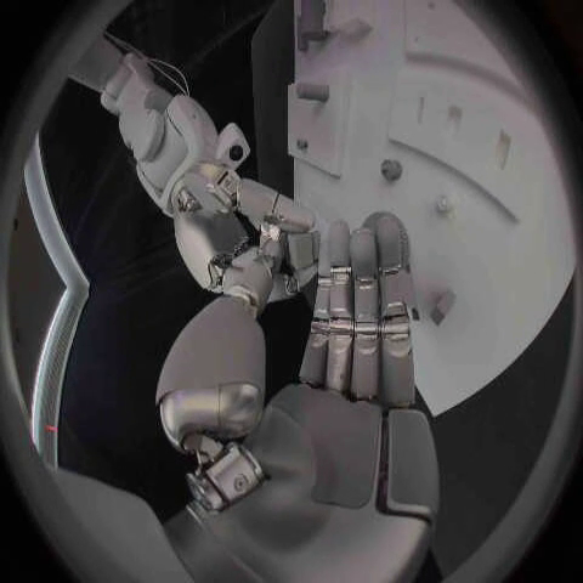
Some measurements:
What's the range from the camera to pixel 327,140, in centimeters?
17.5
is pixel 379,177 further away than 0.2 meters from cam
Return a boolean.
False
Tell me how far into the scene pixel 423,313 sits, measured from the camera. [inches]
5.2
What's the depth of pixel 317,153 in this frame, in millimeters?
203
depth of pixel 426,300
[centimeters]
12.5
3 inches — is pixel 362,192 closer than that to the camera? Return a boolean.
False
